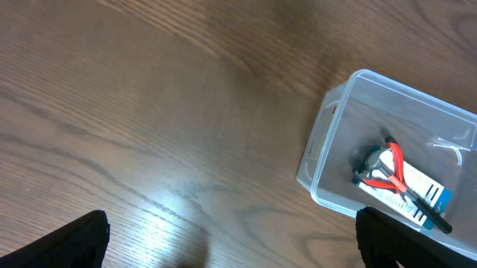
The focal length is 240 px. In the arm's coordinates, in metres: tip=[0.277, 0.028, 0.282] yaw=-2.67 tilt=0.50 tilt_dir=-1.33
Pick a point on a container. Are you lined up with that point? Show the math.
Container: at (373, 109)
Spot straight below the gripper: (216, 161)
Gap right in the picture ≈ 0.267 m
Gap up in the picture ≈ 0.088 m
Picture right, in the arm's axes = (cos(yaw), sin(yaw)) = (cos(-2.67), sin(-2.67)) = (-0.891, -0.454)
Picture up, in the arm's axes = (-sin(yaw), cos(yaw)) = (0.454, -0.891)
Move = gap right * picture right + gap up * picture up = 0.267 * (-0.891, -0.454) + 0.088 * (0.454, -0.891) = (-0.198, -0.200) m
Goal = tip + move = (0.277, 0.028) + (-0.198, -0.200) = (0.079, -0.172) m
Length of the move = sqrt((-0.198)^2 + (-0.200)^2) = 0.281 m
Lined up (within 0.02 m)? 0.281 >= 0.02, so no
